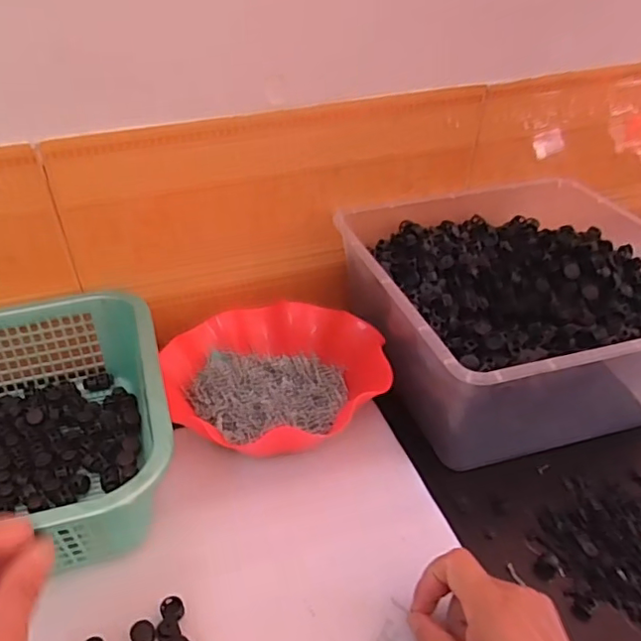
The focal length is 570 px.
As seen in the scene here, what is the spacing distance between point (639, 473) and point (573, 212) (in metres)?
0.32

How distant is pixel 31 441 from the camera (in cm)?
51.9

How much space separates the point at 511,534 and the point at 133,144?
0.49 meters

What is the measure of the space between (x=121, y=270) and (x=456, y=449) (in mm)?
392

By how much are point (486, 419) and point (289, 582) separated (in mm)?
211

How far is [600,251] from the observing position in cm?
63.2

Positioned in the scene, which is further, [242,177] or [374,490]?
[242,177]

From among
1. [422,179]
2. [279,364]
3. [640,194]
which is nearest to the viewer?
[279,364]

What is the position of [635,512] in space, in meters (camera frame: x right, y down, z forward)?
(0.265, 0.163, 0.488)

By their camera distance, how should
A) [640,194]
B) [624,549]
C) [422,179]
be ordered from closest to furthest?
[624,549] → [422,179] → [640,194]

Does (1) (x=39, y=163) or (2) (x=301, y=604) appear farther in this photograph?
(1) (x=39, y=163)

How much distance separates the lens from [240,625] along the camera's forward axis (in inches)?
15.71

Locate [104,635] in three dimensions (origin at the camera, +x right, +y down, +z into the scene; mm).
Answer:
(-156, 228, 383)

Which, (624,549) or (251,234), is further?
(251,234)

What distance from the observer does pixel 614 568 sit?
1.449ft

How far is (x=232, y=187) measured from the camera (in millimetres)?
613

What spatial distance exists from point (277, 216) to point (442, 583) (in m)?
0.42

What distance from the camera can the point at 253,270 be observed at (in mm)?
666

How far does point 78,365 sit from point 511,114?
1.805ft

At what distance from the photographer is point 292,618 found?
15.97 inches

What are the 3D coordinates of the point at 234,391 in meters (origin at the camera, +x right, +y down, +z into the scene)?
(-0.085, 0.070, 0.553)

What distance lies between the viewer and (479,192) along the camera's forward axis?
2.293ft

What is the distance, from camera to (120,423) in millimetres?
544
